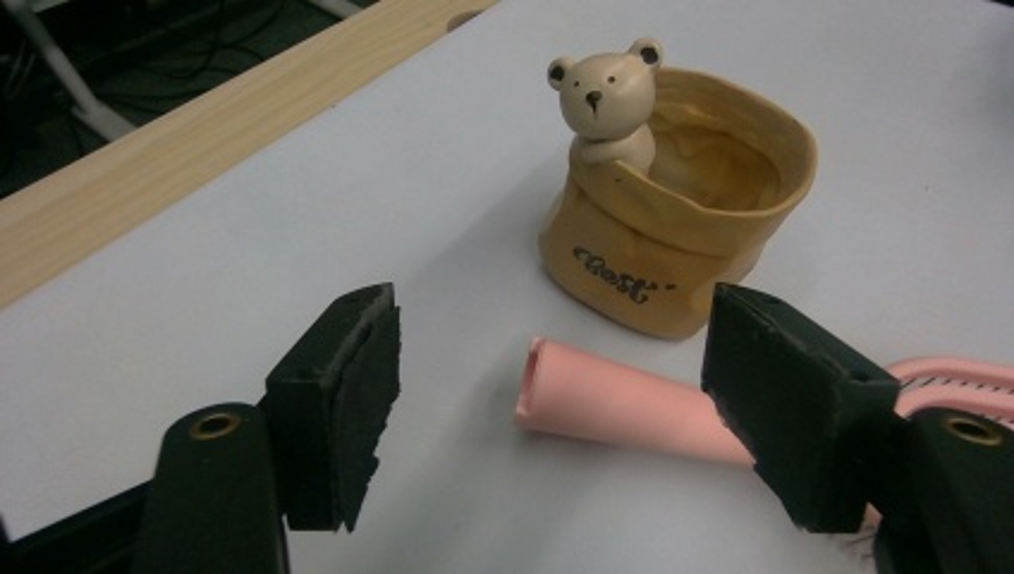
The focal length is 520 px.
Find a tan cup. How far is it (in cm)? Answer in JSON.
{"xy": [654, 235], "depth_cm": 16.7}
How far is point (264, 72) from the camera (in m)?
0.349
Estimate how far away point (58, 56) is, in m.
1.180
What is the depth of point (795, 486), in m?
0.076
